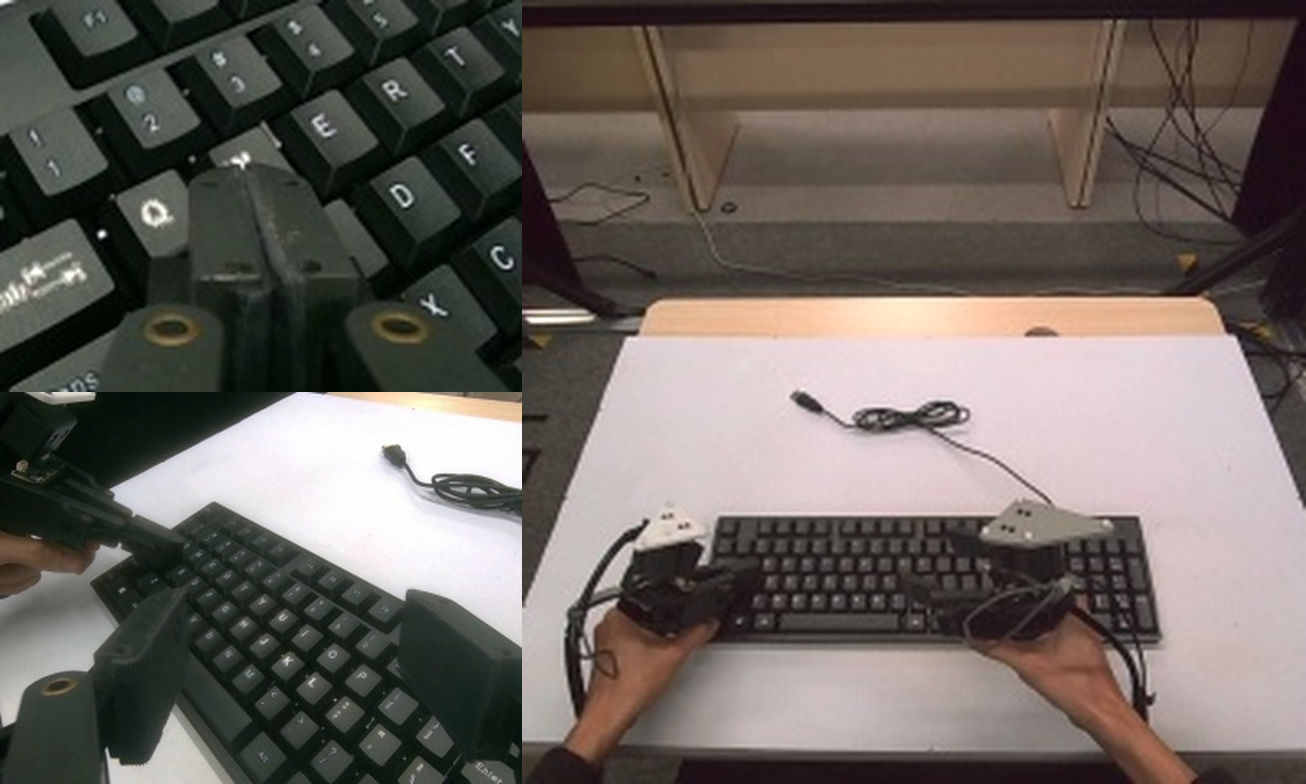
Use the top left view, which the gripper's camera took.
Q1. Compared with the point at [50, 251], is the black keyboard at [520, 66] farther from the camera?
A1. Yes

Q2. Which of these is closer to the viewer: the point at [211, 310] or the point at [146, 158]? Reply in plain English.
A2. The point at [211, 310] is closer to the camera.

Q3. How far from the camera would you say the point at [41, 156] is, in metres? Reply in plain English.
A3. That's 0.109 metres.

